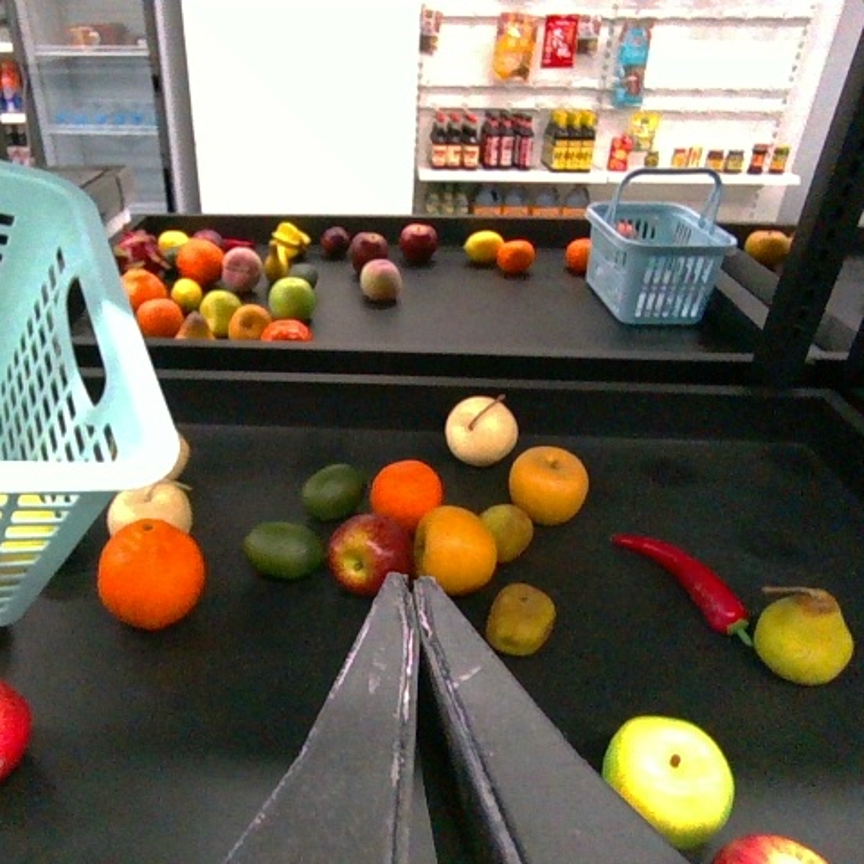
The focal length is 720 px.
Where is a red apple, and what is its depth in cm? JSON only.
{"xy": [371, 553], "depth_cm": 67.7}
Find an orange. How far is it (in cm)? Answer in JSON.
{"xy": [152, 575], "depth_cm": 63.3}
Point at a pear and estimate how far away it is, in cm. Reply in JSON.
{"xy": [801, 634], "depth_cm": 60.4}
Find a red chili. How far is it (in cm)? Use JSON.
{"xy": [688, 578], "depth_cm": 71.1}
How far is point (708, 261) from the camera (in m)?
1.30
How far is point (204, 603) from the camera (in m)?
0.70
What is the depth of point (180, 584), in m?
0.65
